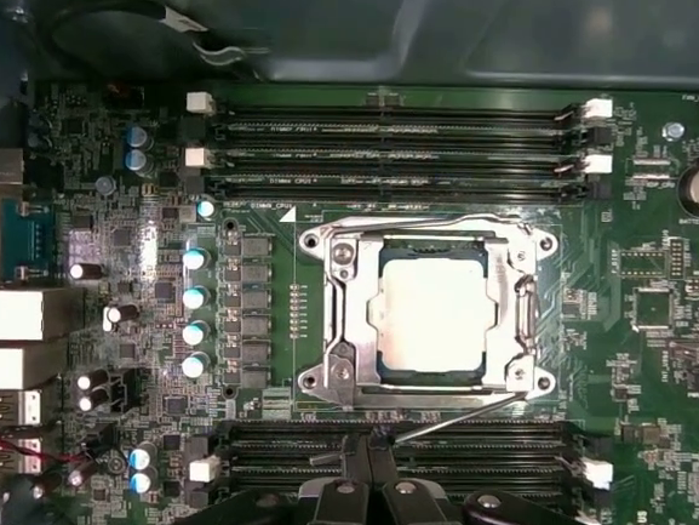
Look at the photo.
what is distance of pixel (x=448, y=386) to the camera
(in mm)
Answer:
~190 mm.
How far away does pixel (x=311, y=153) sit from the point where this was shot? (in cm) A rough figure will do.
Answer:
~19 cm.
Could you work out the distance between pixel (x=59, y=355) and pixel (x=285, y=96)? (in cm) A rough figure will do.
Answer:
~14 cm.
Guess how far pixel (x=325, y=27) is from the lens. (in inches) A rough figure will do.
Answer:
~6 in.
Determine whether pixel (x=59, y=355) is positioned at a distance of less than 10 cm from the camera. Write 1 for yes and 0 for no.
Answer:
0
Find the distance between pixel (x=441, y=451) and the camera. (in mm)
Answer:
~192 mm.
